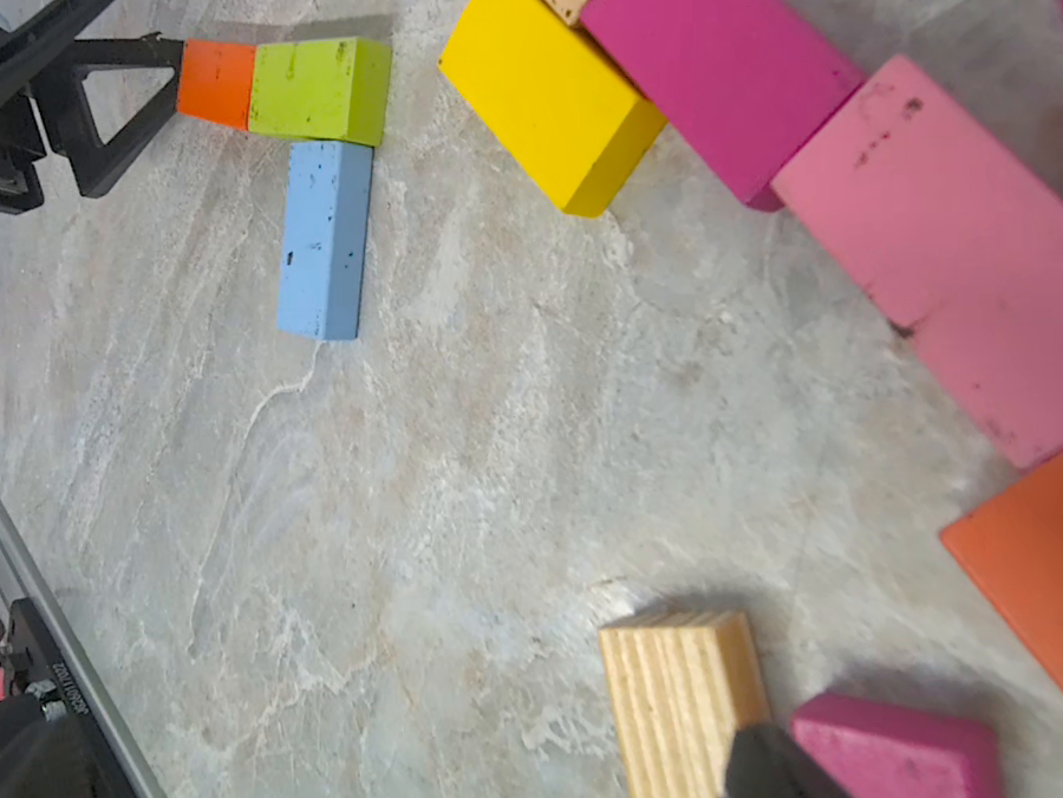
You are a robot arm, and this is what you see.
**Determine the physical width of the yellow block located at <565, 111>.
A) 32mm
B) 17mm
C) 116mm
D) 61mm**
A) 32mm

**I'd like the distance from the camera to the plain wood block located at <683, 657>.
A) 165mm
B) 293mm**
A) 165mm

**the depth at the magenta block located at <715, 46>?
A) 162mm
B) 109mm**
A) 162mm

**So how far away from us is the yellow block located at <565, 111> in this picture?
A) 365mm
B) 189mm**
B) 189mm

